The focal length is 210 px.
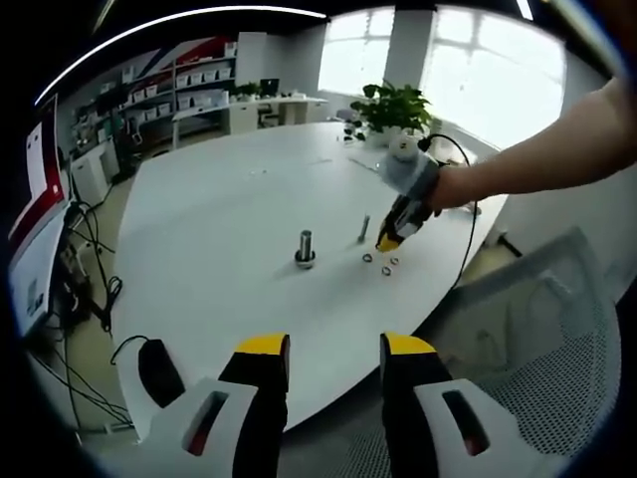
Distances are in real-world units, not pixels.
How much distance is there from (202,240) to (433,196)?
42.5 centimetres

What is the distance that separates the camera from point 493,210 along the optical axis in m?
0.66

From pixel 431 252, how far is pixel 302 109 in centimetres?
349.6

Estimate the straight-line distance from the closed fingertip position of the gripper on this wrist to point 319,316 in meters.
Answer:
0.18

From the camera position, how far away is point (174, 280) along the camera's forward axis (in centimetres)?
29.7

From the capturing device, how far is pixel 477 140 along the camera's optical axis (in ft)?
6.28

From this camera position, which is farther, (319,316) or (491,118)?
(491,118)

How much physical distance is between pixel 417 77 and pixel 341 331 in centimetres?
309.7

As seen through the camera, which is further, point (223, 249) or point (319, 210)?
point (319, 210)

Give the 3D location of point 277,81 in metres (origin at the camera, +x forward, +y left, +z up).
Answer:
(3.013, 1.010, 3.019)

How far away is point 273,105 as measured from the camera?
12.681ft

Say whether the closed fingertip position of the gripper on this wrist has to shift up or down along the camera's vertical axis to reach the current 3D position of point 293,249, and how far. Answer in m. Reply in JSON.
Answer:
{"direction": "up", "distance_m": 0.037}

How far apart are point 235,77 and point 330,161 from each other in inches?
212.32

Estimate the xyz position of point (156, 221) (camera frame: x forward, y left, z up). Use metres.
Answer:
(0.399, 0.444, 0.053)

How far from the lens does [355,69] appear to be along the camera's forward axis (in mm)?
2795

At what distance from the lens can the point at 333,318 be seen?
29.6cm

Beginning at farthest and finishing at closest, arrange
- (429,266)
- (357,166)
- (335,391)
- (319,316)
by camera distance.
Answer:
(357,166) > (429,266) > (319,316) > (335,391)

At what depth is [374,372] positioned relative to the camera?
24.7cm

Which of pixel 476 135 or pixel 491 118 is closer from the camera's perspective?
pixel 491 118

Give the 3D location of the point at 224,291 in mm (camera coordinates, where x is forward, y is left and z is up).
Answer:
(302, 171, -79)

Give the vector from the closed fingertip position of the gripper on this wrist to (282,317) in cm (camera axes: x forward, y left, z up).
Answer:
(16.3, 6.8, -5.8)

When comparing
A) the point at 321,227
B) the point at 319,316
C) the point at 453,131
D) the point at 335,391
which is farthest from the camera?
the point at 453,131

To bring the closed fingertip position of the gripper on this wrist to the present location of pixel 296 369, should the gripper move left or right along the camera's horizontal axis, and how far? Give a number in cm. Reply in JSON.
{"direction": "left", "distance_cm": 4.2}

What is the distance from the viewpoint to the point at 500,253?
1823 millimetres

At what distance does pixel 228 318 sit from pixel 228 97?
355.7 centimetres

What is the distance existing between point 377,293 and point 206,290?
11.21 inches

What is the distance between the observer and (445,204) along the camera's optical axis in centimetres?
25.9
